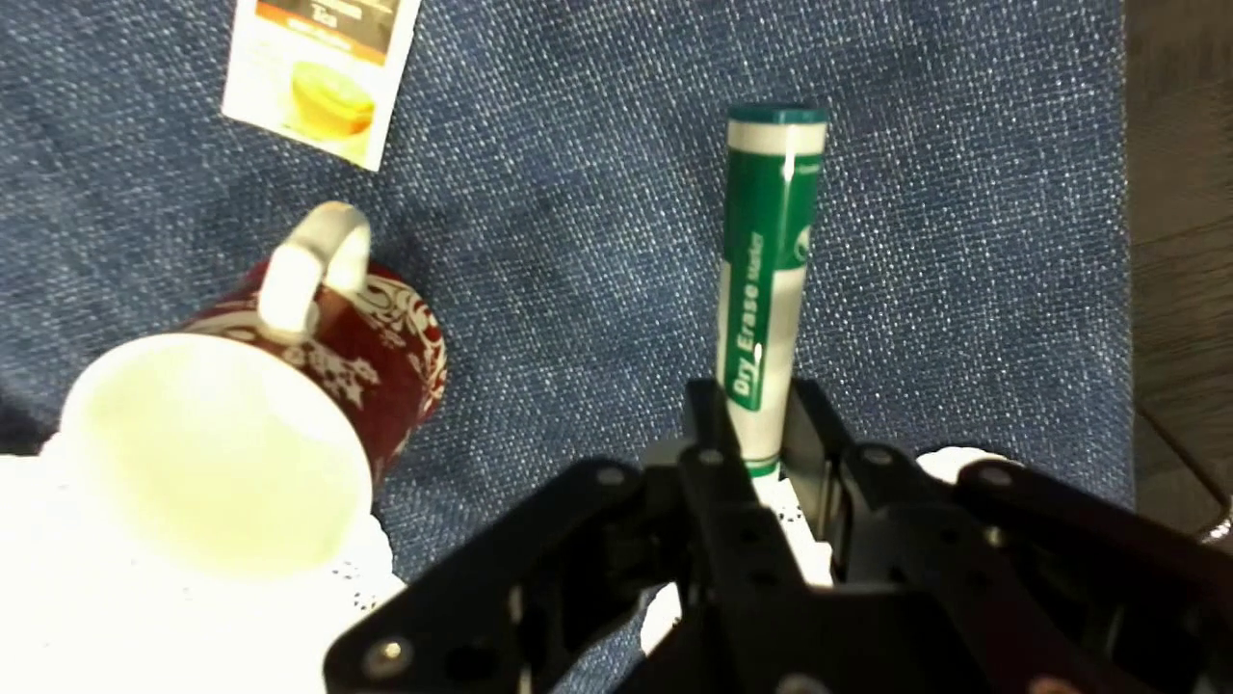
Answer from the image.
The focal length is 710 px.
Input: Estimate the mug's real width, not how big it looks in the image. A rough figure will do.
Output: It's about 3in across.
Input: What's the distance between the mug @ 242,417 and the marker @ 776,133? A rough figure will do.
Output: Looks like 8in.
